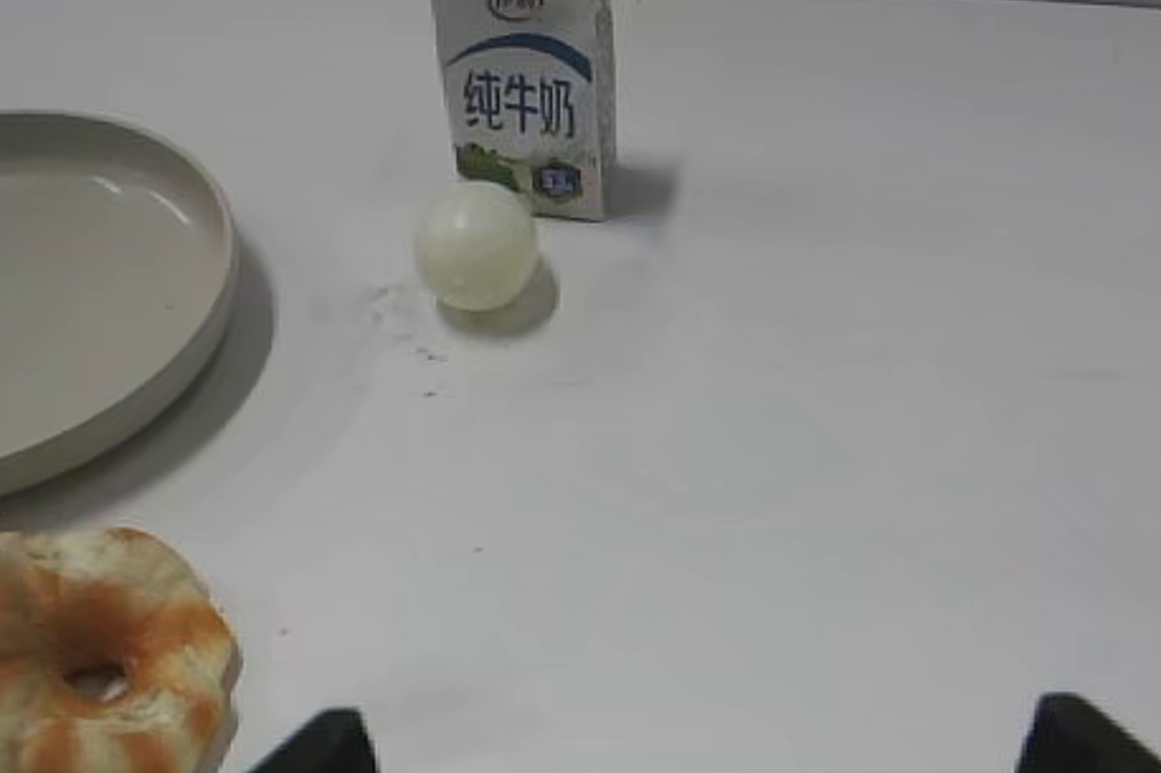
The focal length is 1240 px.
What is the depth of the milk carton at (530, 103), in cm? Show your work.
True size ~ 6.2 cm
Endpoints: (447, 103), (614, 103)
Size in pixels = 614 - 447 = 167 px
Depth = focal length * true size / size in pixels = 1240 * 6.2 / 167 = 46.0 cm
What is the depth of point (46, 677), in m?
0.333
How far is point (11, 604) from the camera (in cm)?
33.3
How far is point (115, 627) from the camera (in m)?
0.348
